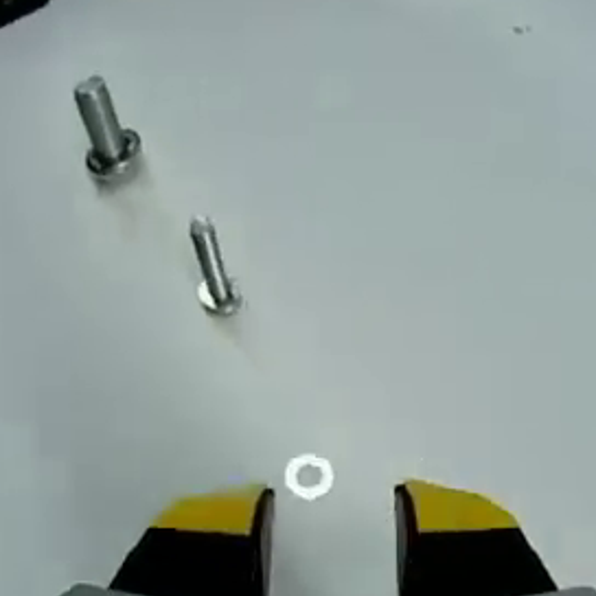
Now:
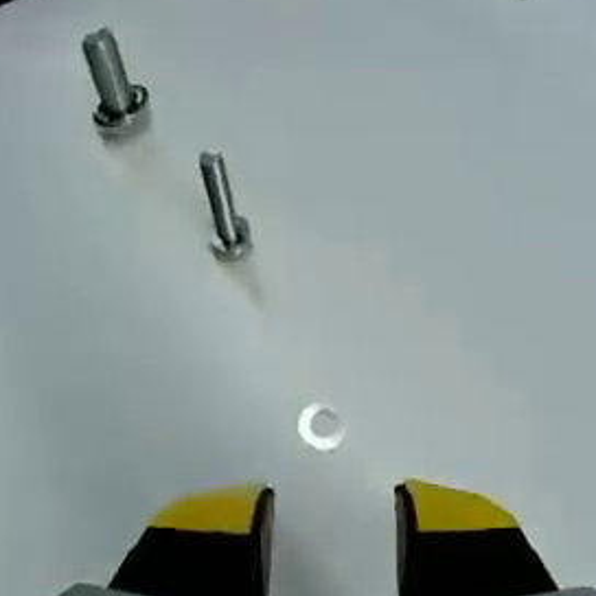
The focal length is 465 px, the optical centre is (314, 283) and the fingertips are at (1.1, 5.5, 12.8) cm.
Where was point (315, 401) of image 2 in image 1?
[303, 452]
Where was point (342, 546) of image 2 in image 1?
[334, 572]
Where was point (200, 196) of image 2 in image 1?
[191, 256]
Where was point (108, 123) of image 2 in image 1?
[100, 170]
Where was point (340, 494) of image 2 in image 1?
[332, 520]
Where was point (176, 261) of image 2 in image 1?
[167, 315]
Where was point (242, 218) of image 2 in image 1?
[233, 278]
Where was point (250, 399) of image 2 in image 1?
[242, 448]
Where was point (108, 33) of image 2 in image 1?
[100, 82]
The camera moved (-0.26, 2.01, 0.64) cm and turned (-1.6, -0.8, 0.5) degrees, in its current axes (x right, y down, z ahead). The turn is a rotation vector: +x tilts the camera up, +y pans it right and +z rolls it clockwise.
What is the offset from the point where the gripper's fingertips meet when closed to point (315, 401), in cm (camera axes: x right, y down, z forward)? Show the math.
Match in image 1: (303, 452)
Lens distortion: too large to triangulate
Depth ≈ 18.2 cm
Right of the camera = (x − centre x) × depth / focal length = (315 − 314) × 18.2 / 465 = 0.0 cm
Down from the camera = (y − centre y) × depth / focal length = (401 − 283) × 18.2 / 465 = 4.6 cm
From the fingertips = (right, down, depth) − fingertips = (0.0, 4.6, 18.2) − (1.1, 5.5, 12.8) = (-1.1, -0.9, 5.4) cm
Is that point where the fingertips would close? no
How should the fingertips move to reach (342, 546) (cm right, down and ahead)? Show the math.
Match in image 1: (334, 572)
Lens distortion: too large to triangulate
Depth ≈ 15.4 cm
Right of the camera ≈ 1.1 cm
Down from the camera ≈ 9.9 cm
From the fingertips = (right, down, depth) − fingertips = (1.1, 9.9, 15.4) − (1.1, 5.5, 12.8) = (0.0, 4.4, 2.6) cm
Is that point where the fingertips would close? no
